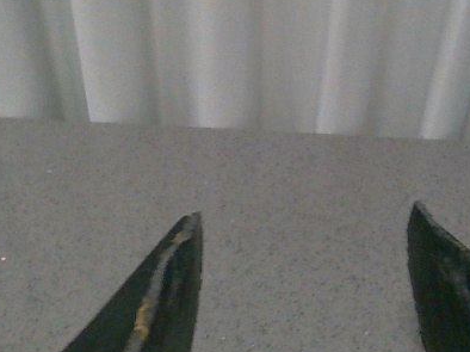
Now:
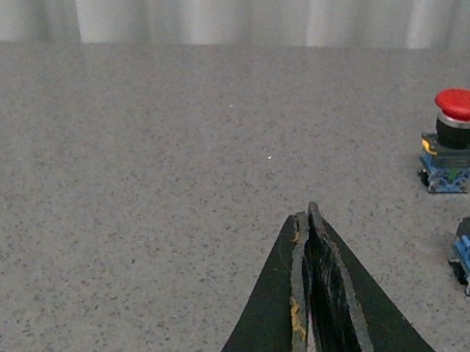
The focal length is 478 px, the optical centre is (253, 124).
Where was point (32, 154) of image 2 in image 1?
[24, 278]
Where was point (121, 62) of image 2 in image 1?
[126, 148]
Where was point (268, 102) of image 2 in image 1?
[271, 211]
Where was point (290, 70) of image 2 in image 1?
[297, 166]
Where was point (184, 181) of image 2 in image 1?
hidden
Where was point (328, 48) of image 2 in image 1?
[339, 133]
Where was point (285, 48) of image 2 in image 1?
[295, 132]
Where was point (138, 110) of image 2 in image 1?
[137, 219]
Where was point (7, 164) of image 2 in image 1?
out of view
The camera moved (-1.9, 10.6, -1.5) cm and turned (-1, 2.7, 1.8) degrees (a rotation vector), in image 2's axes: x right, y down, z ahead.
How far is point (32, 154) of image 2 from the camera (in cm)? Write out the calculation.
In image 1: (24, 278)
Lens distortion: small
Corrected for the turn = (24, 278) rotated by (1, -2.7, -1.8) degrees = (2, 280)
Parallax in y = 280 - 154 = 126 px
Pixels from centre = 280 - 124 = 156 px
Depth = (focal length * move down - pixels from centre * move ahead) / parallax = (478 * 10.6 - 156 * (-1.5)) / 126 = (5066.8 - (-234)) / 126 = 5300.8 / 126 = 42.1 cm
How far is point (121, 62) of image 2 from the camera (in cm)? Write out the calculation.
In image 1: (126, 148)
Lens distortion: small
Corrected for the turn = (126, 148) rotated by (1, -2.7, -1.8) degrees = (102, 144)
Parallax in y = 144 - 62 = 82 px
Pixels from centre = 144 - 124 = 20 px
Depth = (focal length * move down - pixels from centre * move ahead) / parallax = (478 * 10.6 - 20 * (-1.5)) / 82 = (5066.8 - (-30)) / 82 = 5096.8 / 82 = 62.2 cm
